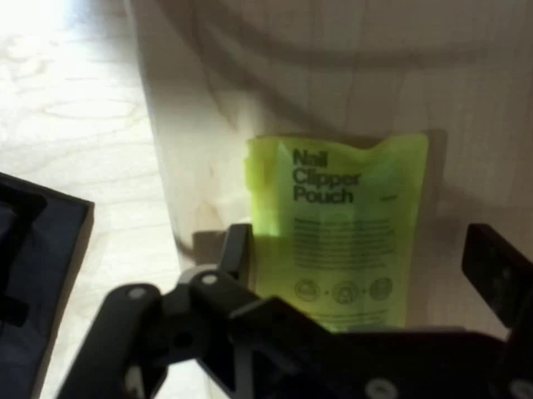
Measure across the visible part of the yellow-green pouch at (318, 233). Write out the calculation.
Real size ~ 6.0 cm
Endpoints: (253, 234), (413, 232)
Size in pixels = sqrt((413 - 253)**2 + (234 - 232)**2) = 160 px
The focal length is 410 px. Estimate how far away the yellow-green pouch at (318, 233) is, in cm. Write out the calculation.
Depth = focal length * real size / size in pixels = 410 * 6.0 / 160 = 15.4 cm
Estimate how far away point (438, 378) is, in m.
0.082
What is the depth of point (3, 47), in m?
0.191
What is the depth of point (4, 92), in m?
0.200
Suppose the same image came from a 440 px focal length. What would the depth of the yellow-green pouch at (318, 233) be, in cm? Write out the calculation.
Depth = focal length * real size / size in pixels = 440 * 6.0 / 160 = 16.5 cm
